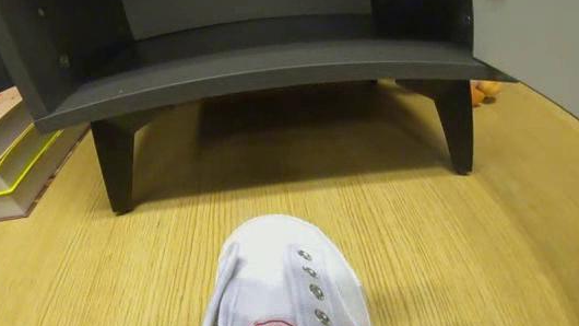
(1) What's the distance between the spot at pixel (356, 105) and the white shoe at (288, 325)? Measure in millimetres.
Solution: My estimate is 349 mm.
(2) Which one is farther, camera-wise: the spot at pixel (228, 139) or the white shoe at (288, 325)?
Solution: The spot at pixel (228, 139) is further away.
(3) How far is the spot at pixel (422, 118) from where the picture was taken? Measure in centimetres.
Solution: Somewhere near 38.9 cm.
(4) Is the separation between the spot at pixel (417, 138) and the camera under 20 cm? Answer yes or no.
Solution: No
